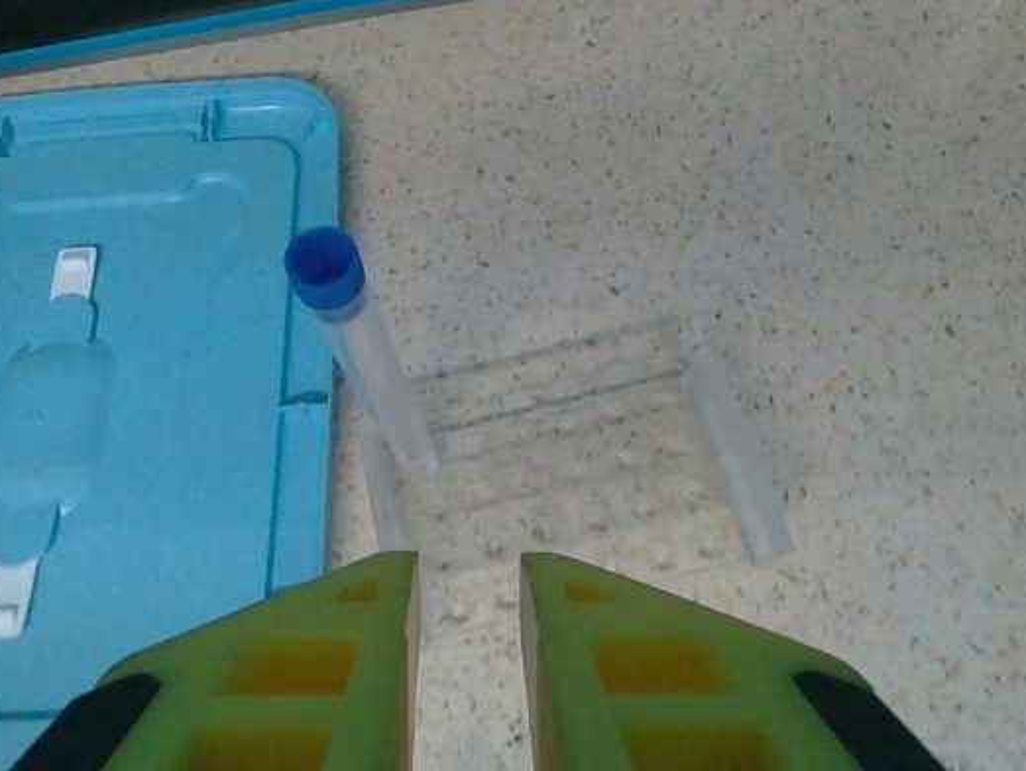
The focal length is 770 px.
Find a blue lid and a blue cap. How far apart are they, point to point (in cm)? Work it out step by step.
Blue lid: pixel (79, 386), depth ≈ 32.2 cm
Blue cap: pixel (325, 258), depth ≈ 15.9 cm
Gap across the image ≈ 13.9 cm
Depth gap = 32.2 − 15.9 = 16.3 cm
Total distance = √(gap across the image² + depth gap²) = √(13.9² + 16.3²) = 21.4 cm
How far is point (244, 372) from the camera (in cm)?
32.1
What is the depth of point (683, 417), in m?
0.303
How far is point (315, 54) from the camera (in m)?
0.401
